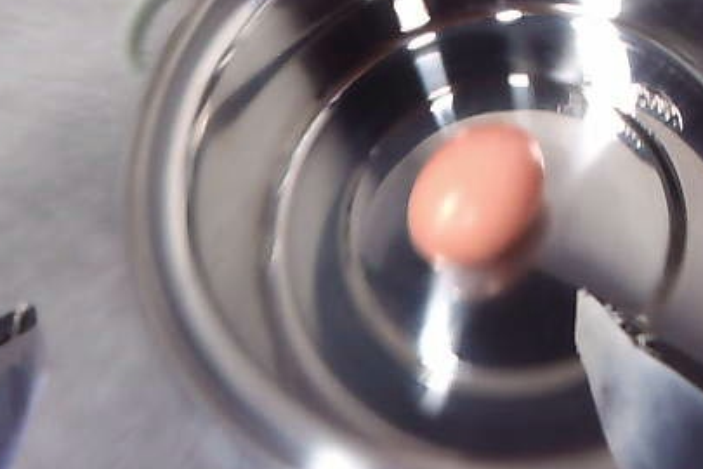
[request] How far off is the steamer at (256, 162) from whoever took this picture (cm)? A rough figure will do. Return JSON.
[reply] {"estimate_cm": 30}
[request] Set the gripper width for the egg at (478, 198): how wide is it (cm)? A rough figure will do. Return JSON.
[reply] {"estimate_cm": 5}
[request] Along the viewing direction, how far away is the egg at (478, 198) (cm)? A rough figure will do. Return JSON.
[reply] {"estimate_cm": 27}
